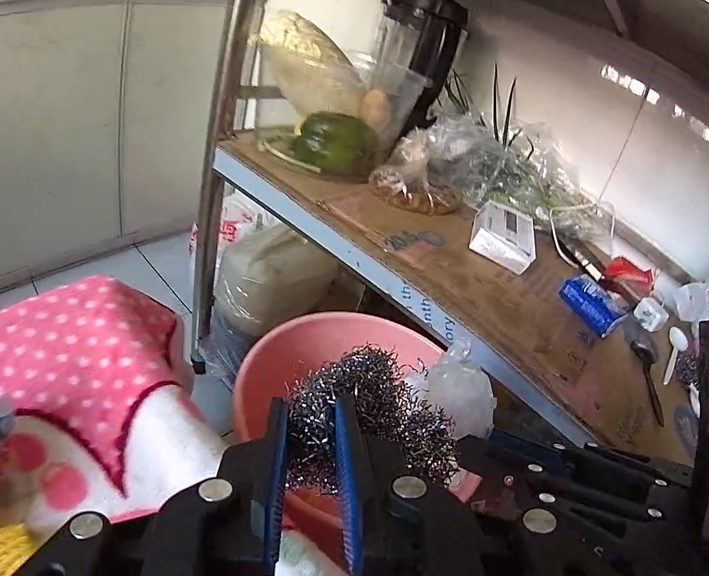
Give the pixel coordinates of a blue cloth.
I can't spot any blue cloth.

Please identify which of the spot at (148, 500) and the spot at (442, 315) is nearest the camera. Answer in a sentence.
The spot at (148, 500) is the nearer one.

Point to a pink dotted cloth, then give the depth in centimetres.
(77, 337), 25.9 centimeters

Work out how far the spot at (481, 204) is from the camera's viewpoint. Tell me briefly.
About 57.2 centimeters from the camera.

Is there a pink bucket in view?
Yep.

